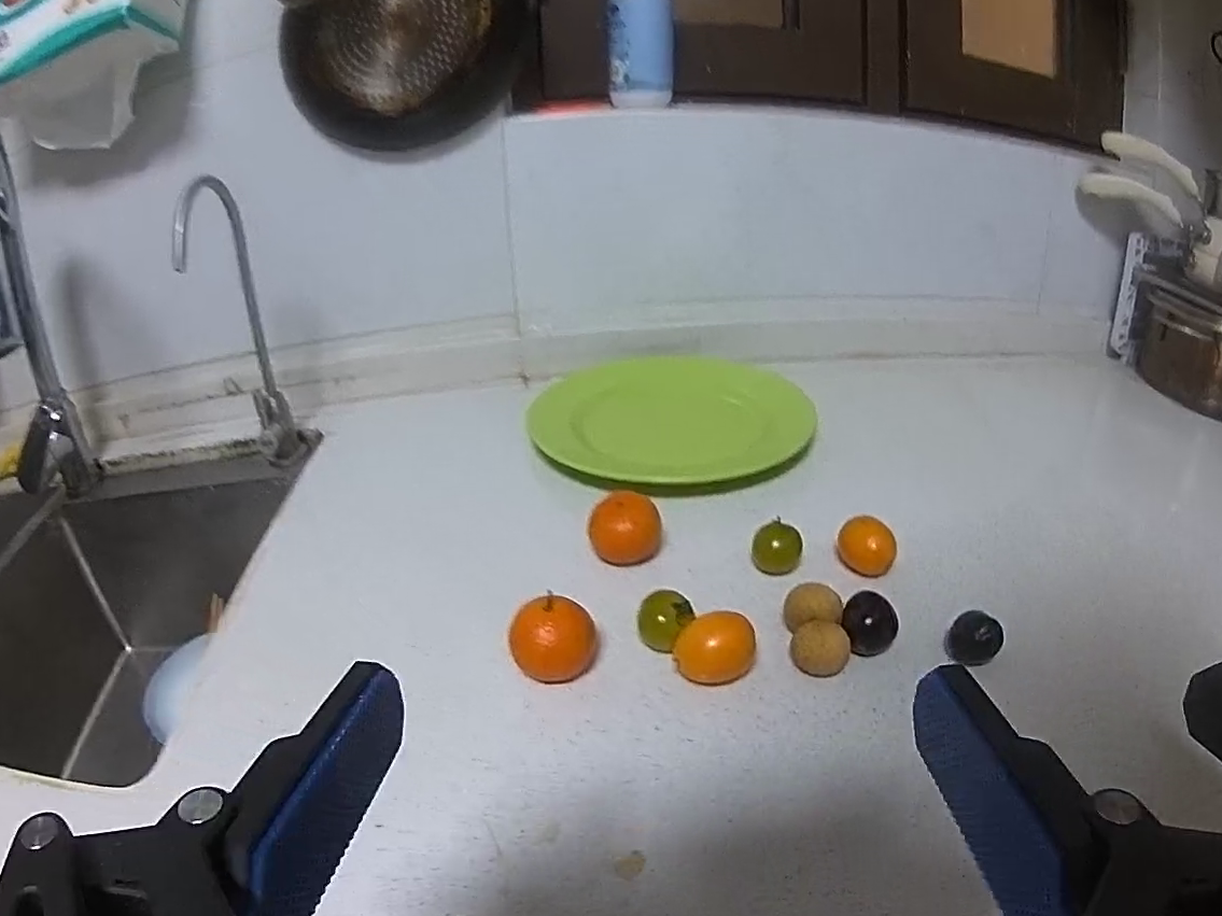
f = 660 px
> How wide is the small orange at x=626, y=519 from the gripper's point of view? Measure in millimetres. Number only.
40
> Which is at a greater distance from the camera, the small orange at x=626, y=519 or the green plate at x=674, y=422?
green plate
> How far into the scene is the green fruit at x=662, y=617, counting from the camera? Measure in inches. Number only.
11.8
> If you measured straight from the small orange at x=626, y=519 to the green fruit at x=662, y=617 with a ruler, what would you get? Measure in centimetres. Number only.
7.2
